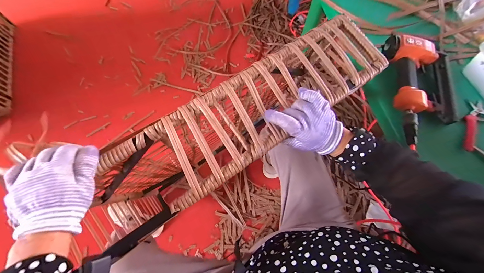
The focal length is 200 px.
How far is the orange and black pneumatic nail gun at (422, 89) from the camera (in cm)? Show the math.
Edge pixels: (390, 35), (415, 149)
Actual size ≈ 27.0 cm
Size in the image = sqrt((415 - 390)^2 + (149 - 35)^2) = 117 px
Depth = focal length * actual size / size in the image = 200 * 27.0 / 117 = 46.2 cm
